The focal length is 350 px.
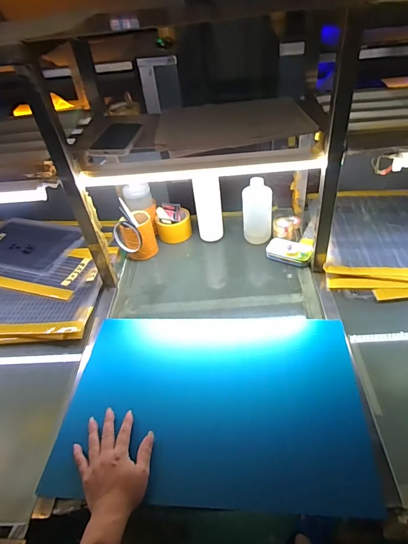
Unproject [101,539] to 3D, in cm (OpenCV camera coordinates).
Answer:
(-12.8, 33.3, 42.7)

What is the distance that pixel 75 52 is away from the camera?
782 mm

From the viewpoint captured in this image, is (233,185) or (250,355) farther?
(233,185)

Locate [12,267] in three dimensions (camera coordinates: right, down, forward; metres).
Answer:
(-0.485, -0.011, 0.910)

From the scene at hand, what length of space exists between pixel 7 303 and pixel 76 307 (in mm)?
171

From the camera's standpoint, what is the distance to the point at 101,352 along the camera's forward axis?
689 mm

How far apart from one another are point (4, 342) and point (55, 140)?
421mm

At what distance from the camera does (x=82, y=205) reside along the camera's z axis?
71.7 cm

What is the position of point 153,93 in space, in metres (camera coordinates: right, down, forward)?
(-0.210, -0.745, 1.519)

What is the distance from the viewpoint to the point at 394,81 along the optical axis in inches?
65.09

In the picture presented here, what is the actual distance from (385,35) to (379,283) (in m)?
1.368

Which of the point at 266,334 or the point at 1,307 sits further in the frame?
the point at 1,307

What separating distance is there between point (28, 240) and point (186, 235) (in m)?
0.442

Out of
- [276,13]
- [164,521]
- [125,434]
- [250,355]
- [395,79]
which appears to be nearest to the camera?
[125,434]

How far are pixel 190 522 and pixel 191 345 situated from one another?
0.564 m

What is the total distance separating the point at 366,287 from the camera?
767 mm

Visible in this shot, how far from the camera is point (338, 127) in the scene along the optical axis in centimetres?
62.0

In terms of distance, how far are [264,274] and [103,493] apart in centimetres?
66.4

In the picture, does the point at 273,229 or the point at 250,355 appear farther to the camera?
the point at 273,229

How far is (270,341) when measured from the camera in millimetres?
708

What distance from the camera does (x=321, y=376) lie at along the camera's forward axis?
0.633 metres

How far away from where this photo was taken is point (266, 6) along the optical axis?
188.7cm

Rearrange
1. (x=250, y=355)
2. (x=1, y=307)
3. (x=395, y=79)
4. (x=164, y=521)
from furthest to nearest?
1. (x=395, y=79)
2. (x=164, y=521)
3. (x=1, y=307)
4. (x=250, y=355)
